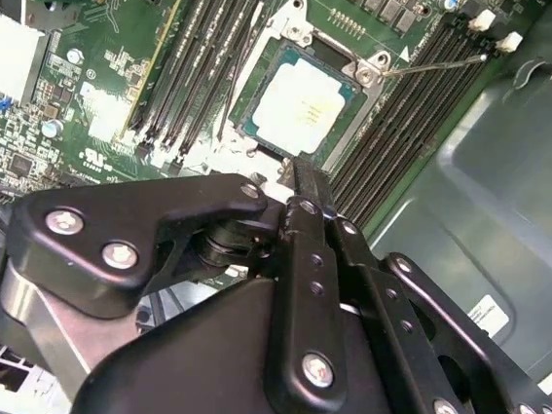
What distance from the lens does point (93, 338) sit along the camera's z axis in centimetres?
6.3

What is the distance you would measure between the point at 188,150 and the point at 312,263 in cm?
16.6

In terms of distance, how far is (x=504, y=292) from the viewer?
16.1 cm

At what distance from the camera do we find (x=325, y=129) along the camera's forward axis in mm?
228

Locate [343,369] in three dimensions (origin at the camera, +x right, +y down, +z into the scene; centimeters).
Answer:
(1.1, 2.7, 6.5)

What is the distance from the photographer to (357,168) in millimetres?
248

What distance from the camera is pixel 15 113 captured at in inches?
8.82

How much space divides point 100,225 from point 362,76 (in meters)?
0.185

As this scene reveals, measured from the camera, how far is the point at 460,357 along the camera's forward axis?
0.099m

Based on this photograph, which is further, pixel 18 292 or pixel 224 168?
pixel 224 168

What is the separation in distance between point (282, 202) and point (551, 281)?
107 mm

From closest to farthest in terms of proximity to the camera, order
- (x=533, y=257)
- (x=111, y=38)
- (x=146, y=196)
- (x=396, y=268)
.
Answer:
(x=146, y=196)
(x=396, y=268)
(x=533, y=257)
(x=111, y=38)

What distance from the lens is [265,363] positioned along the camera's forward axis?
67 millimetres

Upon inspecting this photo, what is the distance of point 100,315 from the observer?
0.219ft

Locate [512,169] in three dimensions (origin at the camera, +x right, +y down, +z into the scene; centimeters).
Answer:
(11.8, -1.9, 19.0)

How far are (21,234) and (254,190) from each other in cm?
6.6

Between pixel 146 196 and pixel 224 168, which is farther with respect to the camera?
pixel 224 168
